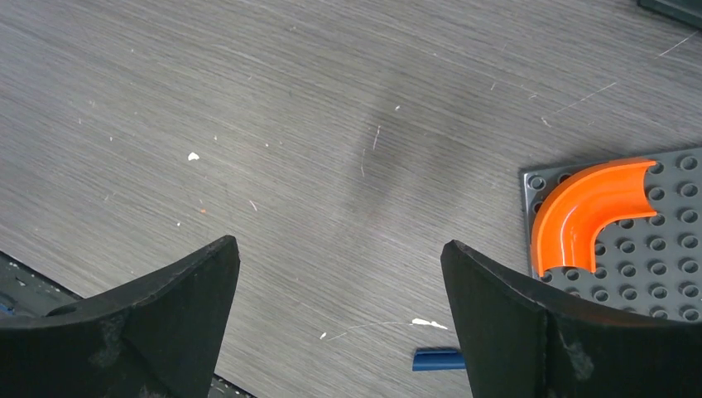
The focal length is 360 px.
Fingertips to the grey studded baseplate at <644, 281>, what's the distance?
21.0 cm.

